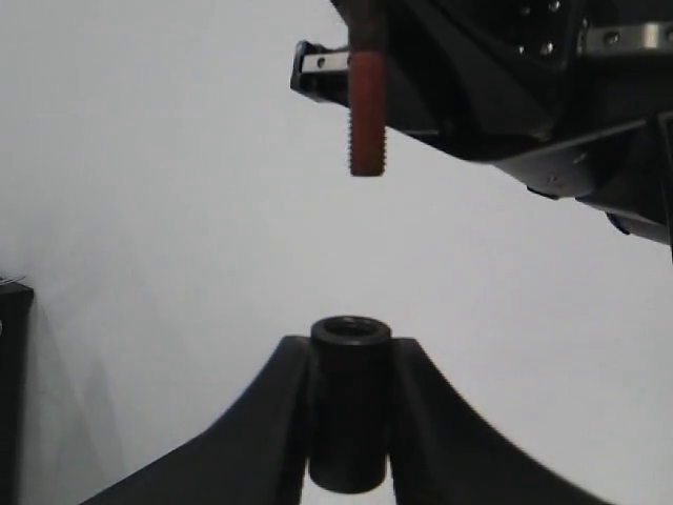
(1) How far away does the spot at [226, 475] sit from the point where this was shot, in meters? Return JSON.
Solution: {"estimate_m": 0.07}
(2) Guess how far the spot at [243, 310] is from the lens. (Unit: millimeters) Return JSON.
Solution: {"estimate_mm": 719}
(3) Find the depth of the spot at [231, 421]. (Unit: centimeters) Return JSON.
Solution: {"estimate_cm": 8}
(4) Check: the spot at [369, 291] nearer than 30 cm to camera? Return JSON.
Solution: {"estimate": false}
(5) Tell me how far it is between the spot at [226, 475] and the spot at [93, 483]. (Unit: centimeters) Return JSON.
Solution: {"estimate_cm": 103}
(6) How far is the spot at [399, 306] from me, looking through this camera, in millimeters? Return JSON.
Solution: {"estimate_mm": 618}
